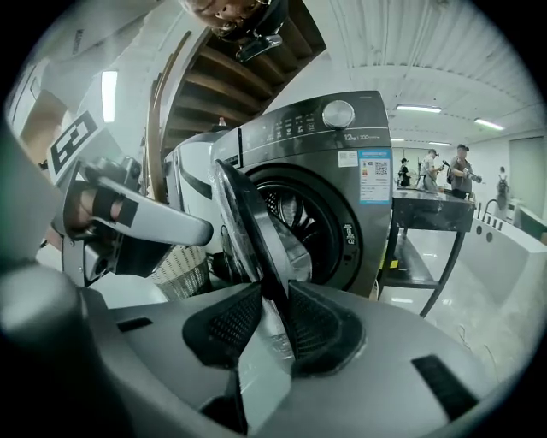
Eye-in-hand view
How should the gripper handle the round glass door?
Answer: Hold it lightly by the rim and swing it along its hinge arc without twisting or forcing it.
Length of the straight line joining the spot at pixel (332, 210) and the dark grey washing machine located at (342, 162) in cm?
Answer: The direct distance between the spot at pixel (332, 210) and the dark grey washing machine located at (342, 162) works out to 10.7cm.
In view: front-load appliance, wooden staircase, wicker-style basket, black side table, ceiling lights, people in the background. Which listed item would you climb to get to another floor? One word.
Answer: Staircase
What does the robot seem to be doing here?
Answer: It seems to be opening or closing the door of a front-loading washing machine, probably as part of a laundry job.
